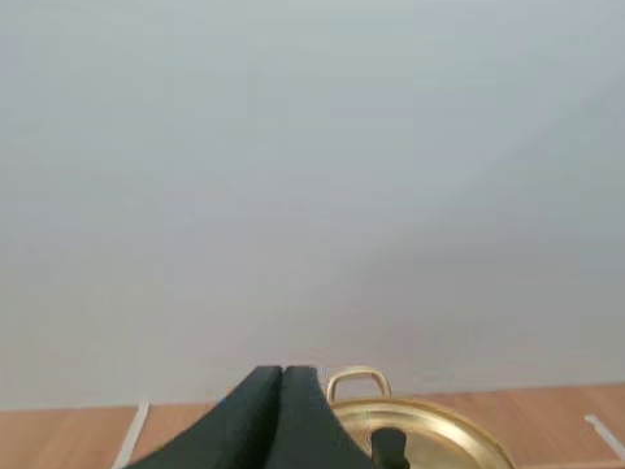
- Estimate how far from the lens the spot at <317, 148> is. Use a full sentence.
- Seen from the camera, the spot at <317, 148> lies at a depth of 17.9 inches.
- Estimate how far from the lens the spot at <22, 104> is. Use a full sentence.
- Seen from the camera, the spot at <22, 104> lies at a depth of 17.1 inches.
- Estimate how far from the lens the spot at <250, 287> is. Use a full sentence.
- Seen from the camera, the spot at <250, 287> lies at a depth of 19.3 inches.
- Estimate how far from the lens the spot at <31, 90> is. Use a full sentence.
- Seen from the camera, the spot at <31, 90> lies at a depth of 17.0 inches.
